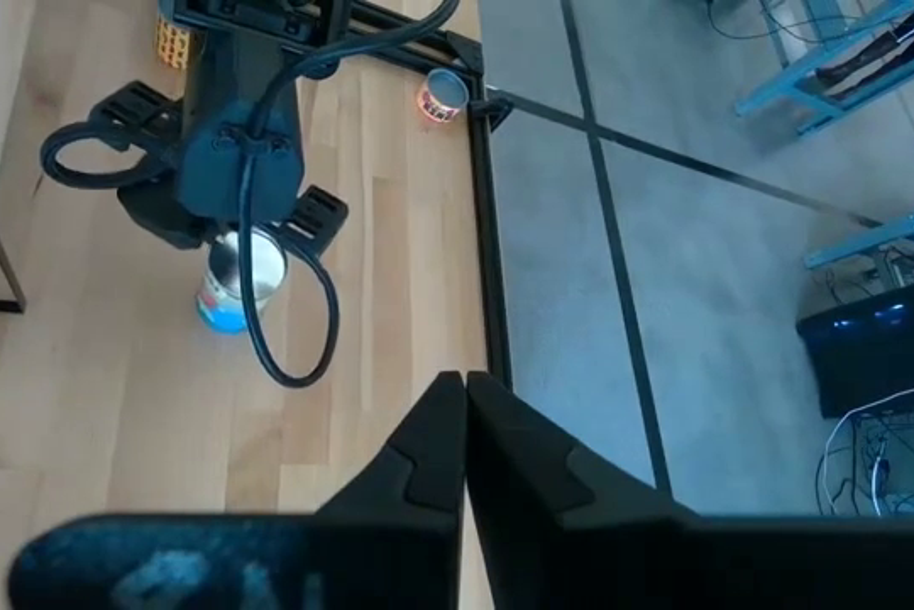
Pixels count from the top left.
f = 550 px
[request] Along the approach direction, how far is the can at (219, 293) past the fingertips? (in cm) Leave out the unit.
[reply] 34.2
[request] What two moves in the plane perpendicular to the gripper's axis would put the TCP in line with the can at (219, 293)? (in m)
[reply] 0.168 to the left / 0.105 down
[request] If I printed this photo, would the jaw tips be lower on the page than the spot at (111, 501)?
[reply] no
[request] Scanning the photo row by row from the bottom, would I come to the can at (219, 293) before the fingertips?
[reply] no
